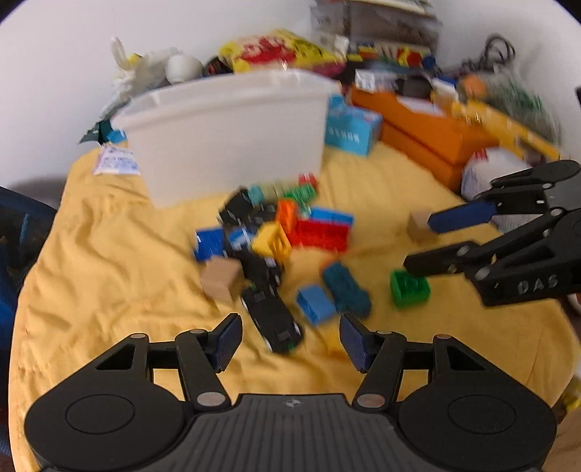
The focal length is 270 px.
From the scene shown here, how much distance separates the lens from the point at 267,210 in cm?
30.8

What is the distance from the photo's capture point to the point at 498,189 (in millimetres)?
152

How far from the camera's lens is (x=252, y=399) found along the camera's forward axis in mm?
60

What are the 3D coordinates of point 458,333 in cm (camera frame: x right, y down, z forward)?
(15.4, 6.9, 20.7)

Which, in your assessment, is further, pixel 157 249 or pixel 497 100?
pixel 497 100

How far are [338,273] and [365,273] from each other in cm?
3.3

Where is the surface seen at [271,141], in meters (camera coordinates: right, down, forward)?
(-0.023, -0.142, 0.309)

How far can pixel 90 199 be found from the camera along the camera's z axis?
32.2cm

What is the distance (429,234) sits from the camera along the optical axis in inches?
10.86

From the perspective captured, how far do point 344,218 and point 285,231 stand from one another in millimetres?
67

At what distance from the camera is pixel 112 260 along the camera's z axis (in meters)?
0.264

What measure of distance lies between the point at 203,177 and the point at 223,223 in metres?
0.075

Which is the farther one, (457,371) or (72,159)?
(72,159)

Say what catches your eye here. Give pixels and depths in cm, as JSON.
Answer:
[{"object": "yellow cloth", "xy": [108, 276], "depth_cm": 24.8}, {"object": "yellow snack bag", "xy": [275, 53], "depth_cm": 45.8}, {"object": "black toy car", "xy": [271, 316], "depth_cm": 21.2}, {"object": "tan cube", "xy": [219, 277], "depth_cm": 22.6}, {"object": "blue carton", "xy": [350, 129], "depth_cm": 42.5}, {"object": "white plastic bin", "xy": [233, 131], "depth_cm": 28.4}]

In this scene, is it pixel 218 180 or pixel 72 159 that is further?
pixel 72 159

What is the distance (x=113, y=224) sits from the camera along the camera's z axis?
30.3 cm

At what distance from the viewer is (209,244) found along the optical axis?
0.901 ft

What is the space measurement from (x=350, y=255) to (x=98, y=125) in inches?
24.50
